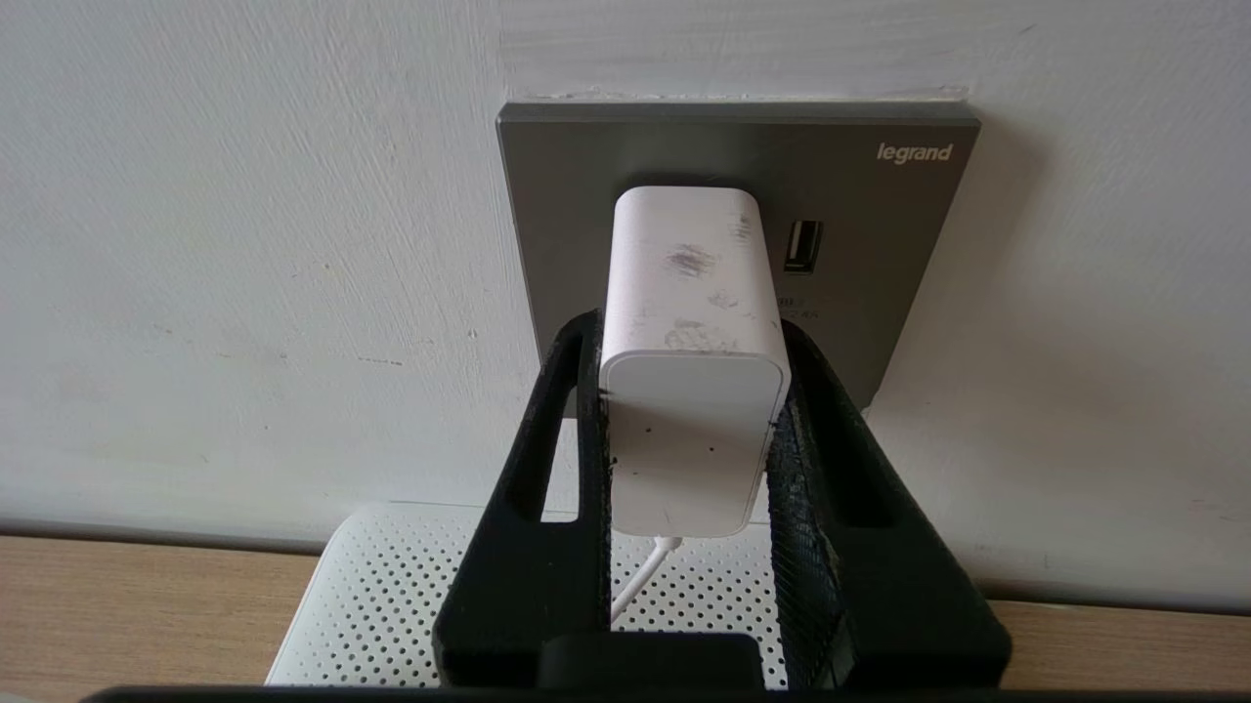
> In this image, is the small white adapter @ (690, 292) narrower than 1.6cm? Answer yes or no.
no
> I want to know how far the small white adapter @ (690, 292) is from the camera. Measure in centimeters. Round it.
10cm
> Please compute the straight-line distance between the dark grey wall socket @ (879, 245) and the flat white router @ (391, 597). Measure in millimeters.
199mm
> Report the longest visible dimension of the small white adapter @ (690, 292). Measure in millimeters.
71mm
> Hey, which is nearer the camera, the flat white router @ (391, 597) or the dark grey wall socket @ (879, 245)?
the dark grey wall socket
